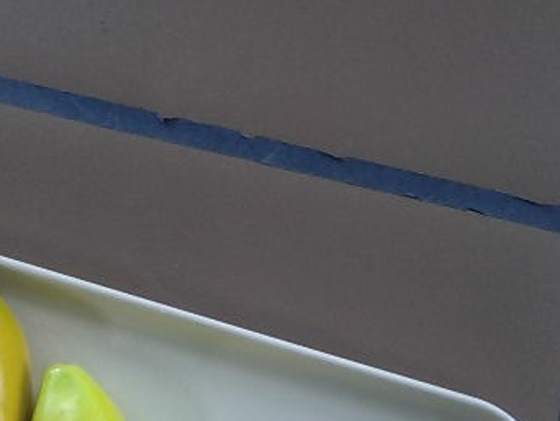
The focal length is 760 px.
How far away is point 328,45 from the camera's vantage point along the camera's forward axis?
28.9cm

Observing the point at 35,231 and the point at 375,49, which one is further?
the point at 375,49

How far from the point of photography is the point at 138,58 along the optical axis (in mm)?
282

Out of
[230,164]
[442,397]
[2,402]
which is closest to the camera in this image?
[2,402]

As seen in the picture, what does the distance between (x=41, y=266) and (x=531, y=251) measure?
17.5cm

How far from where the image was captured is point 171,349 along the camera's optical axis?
25.9cm

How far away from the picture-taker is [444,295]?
272 millimetres

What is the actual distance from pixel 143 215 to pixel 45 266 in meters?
0.038

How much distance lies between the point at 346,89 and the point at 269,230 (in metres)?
0.061

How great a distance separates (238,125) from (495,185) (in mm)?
97

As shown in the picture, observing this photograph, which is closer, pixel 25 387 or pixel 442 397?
pixel 25 387

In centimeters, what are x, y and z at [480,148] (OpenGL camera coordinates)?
(7.4, 2.3, -28.5)

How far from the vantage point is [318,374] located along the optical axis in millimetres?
258

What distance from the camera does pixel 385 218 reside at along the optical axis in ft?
0.907

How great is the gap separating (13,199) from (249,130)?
0.287 feet

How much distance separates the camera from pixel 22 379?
23.2 cm

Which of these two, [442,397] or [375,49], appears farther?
[375,49]

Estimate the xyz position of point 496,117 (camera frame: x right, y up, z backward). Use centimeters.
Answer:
(8.1, 3.5, -28.8)

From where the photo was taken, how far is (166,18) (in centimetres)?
28.7

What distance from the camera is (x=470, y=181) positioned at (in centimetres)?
28.2

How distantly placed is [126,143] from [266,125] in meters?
0.051

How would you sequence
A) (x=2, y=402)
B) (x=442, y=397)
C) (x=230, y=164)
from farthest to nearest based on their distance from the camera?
1. (x=230, y=164)
2. (x=442, y=397)
3. (x=2, y=402)

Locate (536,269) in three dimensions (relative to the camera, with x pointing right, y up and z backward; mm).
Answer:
(92, -21, -277)
